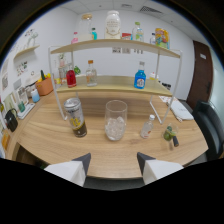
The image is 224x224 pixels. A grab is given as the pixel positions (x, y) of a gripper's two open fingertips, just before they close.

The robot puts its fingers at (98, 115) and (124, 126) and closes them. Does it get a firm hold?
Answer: No

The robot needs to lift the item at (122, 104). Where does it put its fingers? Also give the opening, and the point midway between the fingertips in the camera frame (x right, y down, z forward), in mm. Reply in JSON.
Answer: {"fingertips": [[102, 113], [130, 115]], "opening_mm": 83, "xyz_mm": [13, 6, 261]}

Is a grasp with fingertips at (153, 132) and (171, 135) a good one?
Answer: No

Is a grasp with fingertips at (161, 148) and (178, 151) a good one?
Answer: No

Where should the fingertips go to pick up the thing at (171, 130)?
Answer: [[161, 133], [177, 136]]

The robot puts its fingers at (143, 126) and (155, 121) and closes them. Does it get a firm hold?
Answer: Yes

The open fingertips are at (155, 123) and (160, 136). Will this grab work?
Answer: No

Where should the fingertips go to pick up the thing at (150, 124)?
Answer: [[147, 117], [152, 130]]

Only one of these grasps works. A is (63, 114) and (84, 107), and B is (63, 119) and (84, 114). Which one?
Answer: A

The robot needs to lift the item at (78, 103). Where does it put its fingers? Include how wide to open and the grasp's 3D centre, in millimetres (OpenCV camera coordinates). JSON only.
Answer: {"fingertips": [[62, 113], [85, 107]], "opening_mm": 79, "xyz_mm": [-122, -7, 261]}

